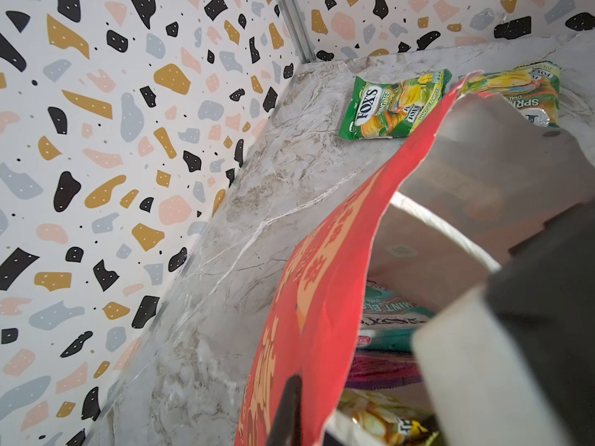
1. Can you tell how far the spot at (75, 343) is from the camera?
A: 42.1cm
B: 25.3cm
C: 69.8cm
A
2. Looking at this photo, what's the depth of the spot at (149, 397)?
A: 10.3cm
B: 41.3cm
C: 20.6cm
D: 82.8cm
B
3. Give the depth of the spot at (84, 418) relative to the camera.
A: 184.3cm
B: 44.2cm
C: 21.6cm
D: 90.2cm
B
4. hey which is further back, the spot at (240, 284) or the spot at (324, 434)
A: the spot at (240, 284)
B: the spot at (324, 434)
A
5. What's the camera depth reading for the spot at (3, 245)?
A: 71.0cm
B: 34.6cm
B
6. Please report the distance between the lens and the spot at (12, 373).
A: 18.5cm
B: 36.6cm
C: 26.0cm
B
